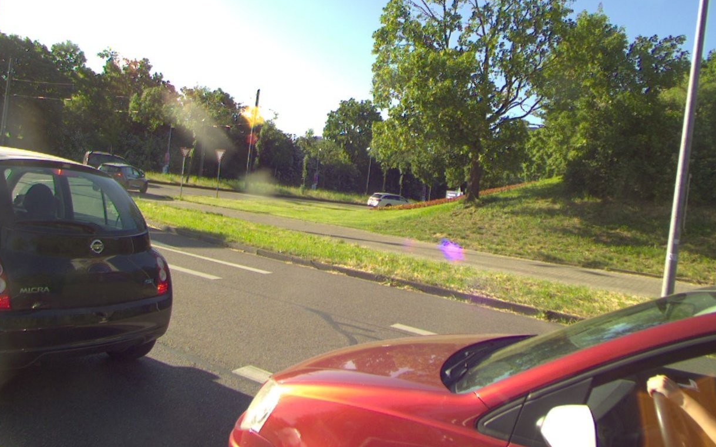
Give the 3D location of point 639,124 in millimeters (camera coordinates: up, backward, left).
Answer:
(3383, -20937, -9944)

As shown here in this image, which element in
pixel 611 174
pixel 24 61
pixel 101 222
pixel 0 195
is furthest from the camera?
pixel 24 61

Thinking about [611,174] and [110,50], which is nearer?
[611,174]

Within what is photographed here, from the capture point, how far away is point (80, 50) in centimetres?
7318

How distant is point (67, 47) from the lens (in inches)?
2741

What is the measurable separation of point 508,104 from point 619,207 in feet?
20.3

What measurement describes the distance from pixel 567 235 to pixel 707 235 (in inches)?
149

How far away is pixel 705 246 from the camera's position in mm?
16984

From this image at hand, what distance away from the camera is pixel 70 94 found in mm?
64090

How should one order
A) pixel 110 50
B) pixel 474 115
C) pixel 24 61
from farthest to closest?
pixel 110 50 → pixel 24 61 → pixel 474 115

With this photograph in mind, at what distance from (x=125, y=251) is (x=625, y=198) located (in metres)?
20.2

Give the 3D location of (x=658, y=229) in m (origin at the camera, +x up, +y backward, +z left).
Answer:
(-0.15, -18.34, -9.19)

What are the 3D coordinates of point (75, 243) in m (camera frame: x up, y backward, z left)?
(-0.12, -3.64, 1.82)

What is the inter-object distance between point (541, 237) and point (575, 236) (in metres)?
1.02

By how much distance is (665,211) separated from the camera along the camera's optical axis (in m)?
19.6

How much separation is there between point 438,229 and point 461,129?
3.98 meters

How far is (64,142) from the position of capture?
67.4m

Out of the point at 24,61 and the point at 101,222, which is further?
the point at 24,61

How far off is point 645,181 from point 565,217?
2919 mm

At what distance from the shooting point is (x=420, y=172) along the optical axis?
43915mm

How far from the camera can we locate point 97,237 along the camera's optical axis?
3.82m

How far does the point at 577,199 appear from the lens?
21977mm
